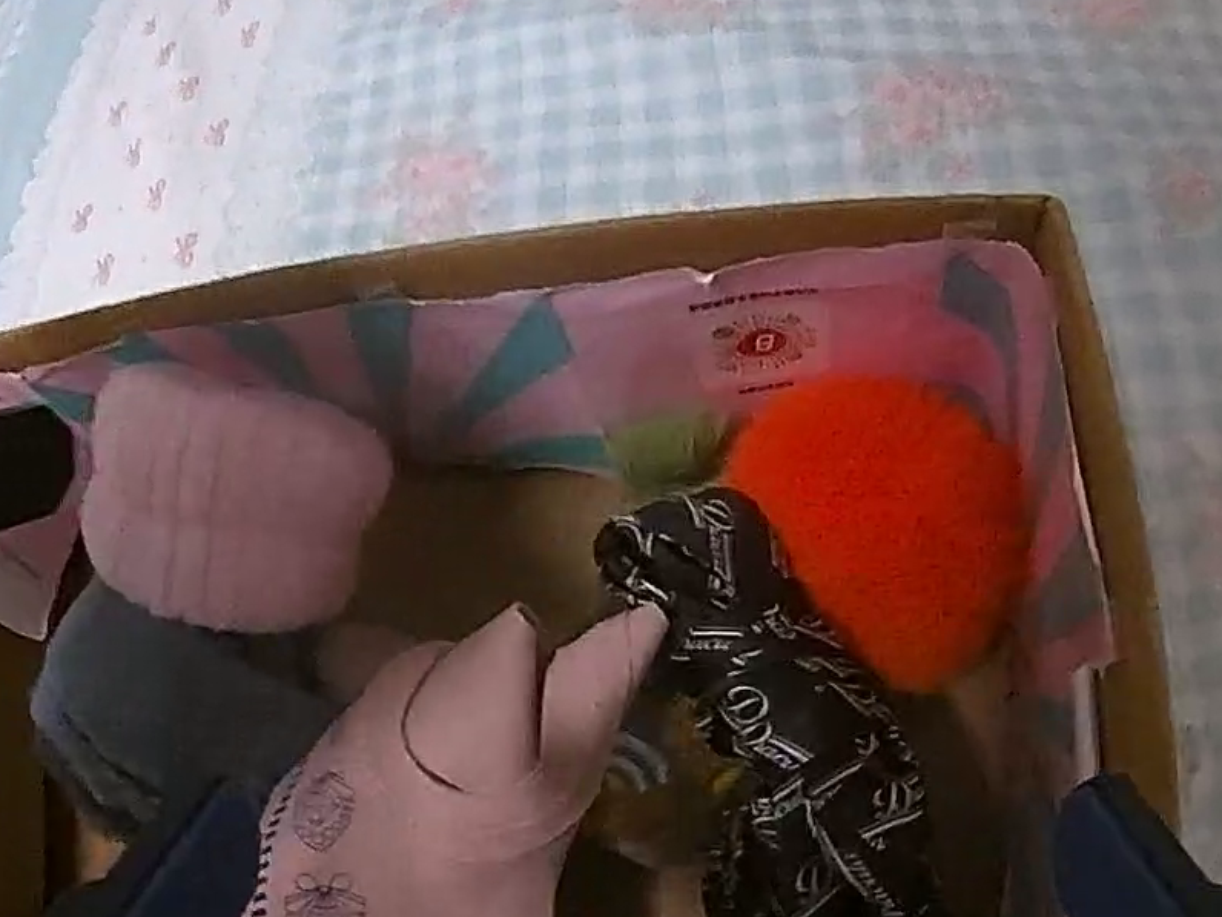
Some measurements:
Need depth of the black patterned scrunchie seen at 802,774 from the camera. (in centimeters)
16.5 cm
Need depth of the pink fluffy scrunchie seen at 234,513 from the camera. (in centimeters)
18.7 cm
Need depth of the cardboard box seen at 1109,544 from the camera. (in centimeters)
13.5 cm
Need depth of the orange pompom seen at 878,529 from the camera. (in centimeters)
18.4 cm
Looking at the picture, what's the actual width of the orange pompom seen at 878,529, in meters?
0.068 m
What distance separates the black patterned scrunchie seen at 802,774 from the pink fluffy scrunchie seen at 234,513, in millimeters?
127 mm
